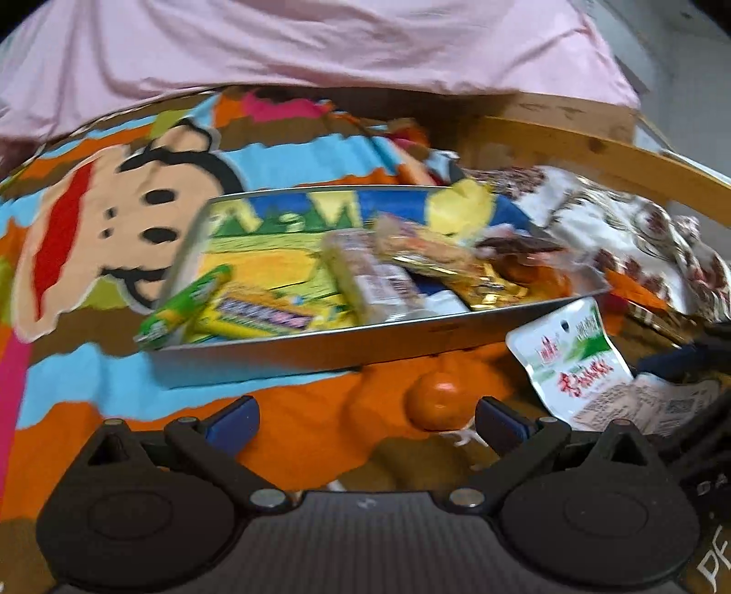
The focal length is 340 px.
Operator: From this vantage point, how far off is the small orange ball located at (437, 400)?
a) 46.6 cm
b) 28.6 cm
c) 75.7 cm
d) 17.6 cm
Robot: d
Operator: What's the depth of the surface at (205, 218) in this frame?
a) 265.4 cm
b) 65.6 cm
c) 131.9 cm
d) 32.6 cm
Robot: d
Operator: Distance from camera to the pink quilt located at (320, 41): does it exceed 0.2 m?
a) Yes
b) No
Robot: a
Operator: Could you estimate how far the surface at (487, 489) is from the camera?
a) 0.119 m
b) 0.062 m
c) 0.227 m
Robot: b
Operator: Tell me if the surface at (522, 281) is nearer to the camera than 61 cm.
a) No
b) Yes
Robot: b
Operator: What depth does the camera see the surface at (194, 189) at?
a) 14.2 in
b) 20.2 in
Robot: a
